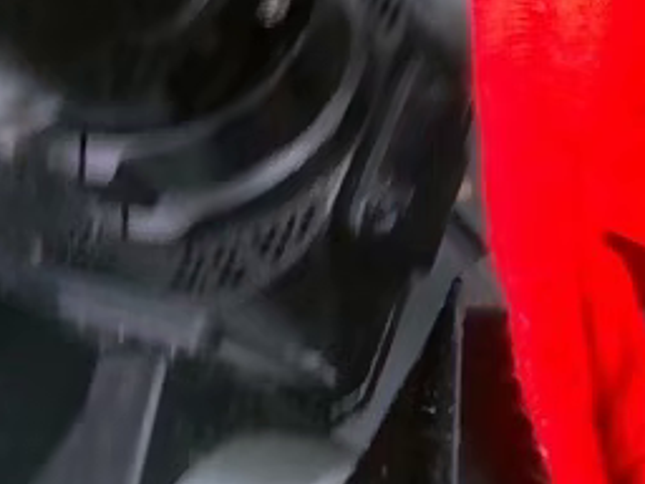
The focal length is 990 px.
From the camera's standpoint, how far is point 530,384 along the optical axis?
68 mm

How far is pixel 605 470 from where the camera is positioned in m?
0.065

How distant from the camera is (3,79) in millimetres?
108

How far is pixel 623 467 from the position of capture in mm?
64

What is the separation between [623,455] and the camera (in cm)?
6.5

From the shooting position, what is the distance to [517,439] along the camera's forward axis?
6.6cm

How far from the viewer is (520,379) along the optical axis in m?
0.069
